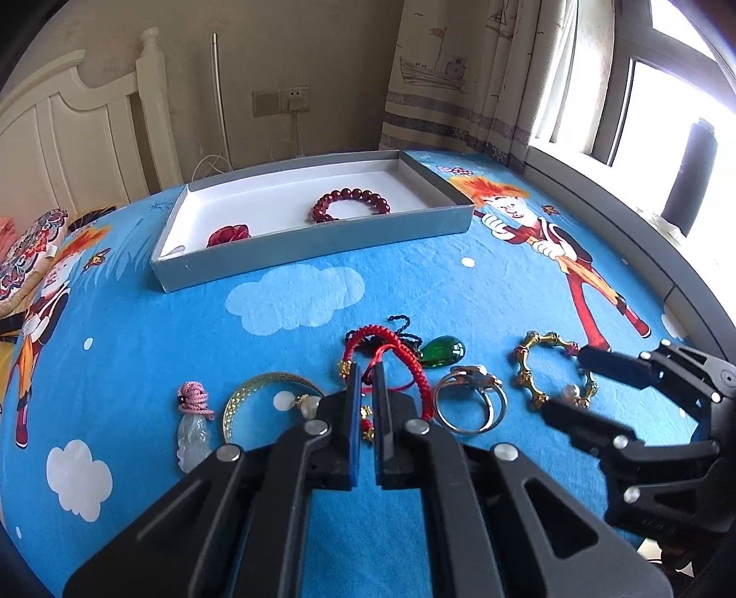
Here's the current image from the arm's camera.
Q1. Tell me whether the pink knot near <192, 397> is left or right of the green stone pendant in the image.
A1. left

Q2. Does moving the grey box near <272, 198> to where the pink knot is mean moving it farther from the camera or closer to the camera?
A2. closer

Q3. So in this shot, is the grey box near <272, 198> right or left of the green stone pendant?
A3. left

